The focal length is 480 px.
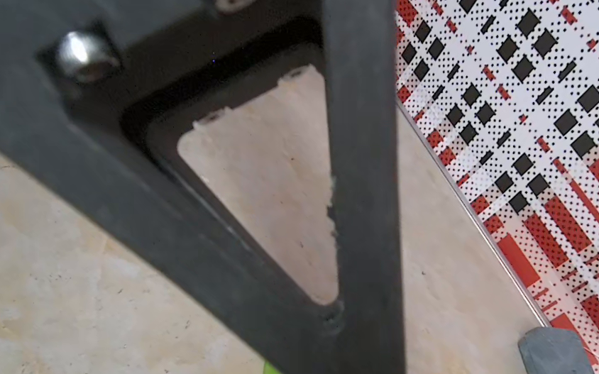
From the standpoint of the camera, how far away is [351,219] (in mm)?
75

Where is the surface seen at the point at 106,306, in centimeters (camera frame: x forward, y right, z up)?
(32.8, -13.0, -7.8)

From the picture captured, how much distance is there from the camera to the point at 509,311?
0.508 m

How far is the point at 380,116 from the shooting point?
7.2 cm

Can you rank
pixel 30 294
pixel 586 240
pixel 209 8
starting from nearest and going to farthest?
pixel 209 8, pixel 30 294, pixel 586 240

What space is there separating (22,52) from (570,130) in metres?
0.580

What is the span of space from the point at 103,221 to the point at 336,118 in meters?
0.037

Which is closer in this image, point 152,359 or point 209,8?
point 209,8

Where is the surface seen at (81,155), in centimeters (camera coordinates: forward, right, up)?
(7.1, -3.0, 0.3)

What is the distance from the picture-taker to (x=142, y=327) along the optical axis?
32.9 centimetres

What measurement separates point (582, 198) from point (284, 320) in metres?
0.560

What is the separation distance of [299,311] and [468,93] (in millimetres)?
611

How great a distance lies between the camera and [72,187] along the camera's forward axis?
7.1 centimetres

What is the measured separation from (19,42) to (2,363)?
0.919ft

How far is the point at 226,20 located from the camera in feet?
0.252

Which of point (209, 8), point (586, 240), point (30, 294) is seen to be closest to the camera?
point (209, 8)

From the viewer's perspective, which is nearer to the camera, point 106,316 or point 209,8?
point 209,8

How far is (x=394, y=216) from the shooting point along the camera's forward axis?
0.075 m

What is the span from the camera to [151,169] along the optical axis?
78 millimetres

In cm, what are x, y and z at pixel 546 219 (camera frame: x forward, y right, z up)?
(56.4, 30.4, -3.9)

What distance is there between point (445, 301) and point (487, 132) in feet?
0.802

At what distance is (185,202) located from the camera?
7.7cm
